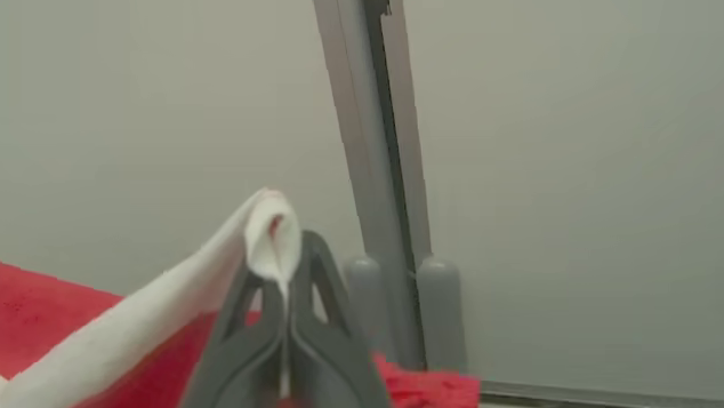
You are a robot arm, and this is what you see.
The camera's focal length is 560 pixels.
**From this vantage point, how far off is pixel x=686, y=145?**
44.8 centimetres.

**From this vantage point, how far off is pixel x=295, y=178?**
53.4 centimetres.

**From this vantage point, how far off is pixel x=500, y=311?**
57.0 centimetres.

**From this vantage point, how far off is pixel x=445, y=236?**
53.8 centimetres.

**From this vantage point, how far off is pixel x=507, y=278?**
54.7 centimetres.

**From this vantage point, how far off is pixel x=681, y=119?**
43.8 centimetres.

